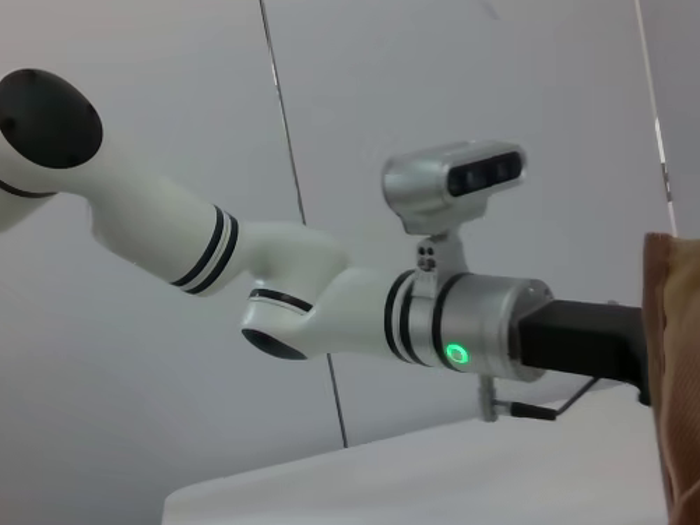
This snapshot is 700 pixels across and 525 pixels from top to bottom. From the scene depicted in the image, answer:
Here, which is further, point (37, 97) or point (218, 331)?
point (218, 331)

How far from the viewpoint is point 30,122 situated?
453mm

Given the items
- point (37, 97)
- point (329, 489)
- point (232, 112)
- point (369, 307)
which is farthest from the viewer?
point (232, 112)

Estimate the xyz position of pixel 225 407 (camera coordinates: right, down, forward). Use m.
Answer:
(-0.128, 0.149, 0.874)

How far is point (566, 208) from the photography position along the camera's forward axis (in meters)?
0.929

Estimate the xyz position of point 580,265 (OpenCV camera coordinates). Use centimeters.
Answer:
(25.1, 0.4, 93.4)

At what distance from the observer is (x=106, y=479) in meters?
0.855

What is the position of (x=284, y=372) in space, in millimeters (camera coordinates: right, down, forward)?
(-69, 115, 883)

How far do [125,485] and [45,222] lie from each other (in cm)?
27.7

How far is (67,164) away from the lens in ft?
1.532

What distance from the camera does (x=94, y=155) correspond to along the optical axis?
0.476 meters

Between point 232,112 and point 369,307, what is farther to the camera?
point 232,112

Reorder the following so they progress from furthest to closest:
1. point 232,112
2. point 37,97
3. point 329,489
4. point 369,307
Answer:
point 232,112
point 329,489
point 369,307
point 37,97

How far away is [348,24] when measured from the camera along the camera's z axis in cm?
87.9

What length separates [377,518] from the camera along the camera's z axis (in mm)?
672

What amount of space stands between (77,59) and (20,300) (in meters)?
0.247

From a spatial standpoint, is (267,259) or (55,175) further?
(267,259)

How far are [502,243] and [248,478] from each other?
36.1 centimetres

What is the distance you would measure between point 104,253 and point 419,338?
0.451m

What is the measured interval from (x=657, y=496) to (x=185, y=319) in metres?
0.471

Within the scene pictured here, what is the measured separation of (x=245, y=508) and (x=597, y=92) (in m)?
0.570

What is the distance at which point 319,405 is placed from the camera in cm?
89.0

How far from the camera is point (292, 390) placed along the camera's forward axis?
34.85 inches
